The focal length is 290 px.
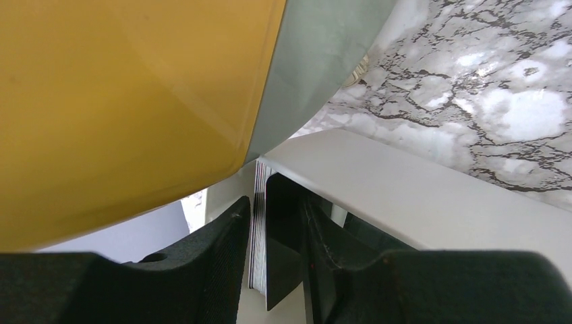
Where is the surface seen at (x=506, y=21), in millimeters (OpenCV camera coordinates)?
(89, -58, 118)

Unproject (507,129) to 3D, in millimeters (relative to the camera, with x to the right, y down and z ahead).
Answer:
(95, -16, 126)

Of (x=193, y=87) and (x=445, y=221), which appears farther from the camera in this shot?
(x=445, y=221)

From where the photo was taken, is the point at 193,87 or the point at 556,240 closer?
the point at 193,87

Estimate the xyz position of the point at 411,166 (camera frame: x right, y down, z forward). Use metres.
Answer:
(0.053, 0.000, 0.126)

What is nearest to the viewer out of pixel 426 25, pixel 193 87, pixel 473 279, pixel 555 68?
pixel 473 279

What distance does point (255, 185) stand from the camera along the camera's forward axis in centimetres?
13.1

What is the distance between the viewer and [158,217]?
32.9 cm

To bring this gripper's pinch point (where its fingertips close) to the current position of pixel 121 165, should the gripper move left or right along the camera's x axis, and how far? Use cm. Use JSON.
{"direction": "left", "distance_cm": 2.7}

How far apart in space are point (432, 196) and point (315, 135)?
0.209 ft

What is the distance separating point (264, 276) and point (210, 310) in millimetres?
87

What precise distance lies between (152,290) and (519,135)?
0.147 m

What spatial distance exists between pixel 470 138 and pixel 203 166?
0.122 metres

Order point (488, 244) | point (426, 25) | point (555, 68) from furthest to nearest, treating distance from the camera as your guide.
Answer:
point (426, 25) > point (555, 68) > point (488, 244)

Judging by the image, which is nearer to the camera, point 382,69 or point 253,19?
point 253,19

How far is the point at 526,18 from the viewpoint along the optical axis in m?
0.114

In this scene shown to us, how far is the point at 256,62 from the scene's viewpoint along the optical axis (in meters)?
0.071

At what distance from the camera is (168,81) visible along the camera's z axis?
0.055 metres

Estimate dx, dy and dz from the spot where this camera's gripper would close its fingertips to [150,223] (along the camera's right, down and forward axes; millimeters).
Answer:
(-147, 45, 174)

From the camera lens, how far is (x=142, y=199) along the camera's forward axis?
0.228 ft

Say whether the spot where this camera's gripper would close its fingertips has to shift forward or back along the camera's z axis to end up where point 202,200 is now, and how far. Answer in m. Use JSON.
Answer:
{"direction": "forward", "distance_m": 0.137}

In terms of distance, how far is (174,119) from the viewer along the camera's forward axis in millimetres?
62

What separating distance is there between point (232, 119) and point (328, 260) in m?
0.043

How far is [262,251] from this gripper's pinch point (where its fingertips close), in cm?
2.5

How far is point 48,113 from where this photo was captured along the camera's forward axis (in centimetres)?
4.5

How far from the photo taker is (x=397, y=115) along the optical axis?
0.153 meters
